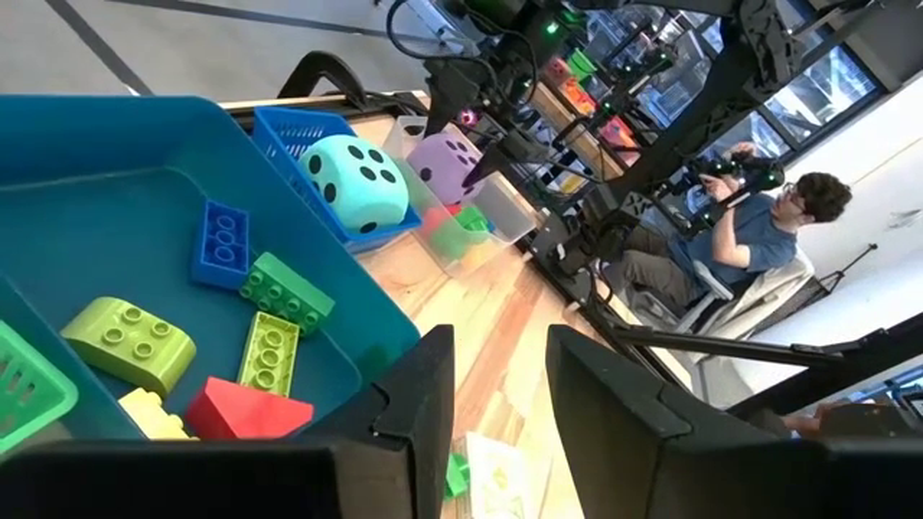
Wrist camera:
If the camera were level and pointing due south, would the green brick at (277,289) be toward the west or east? east
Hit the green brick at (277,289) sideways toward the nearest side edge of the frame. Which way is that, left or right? left
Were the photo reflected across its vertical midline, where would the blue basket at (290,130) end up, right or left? right
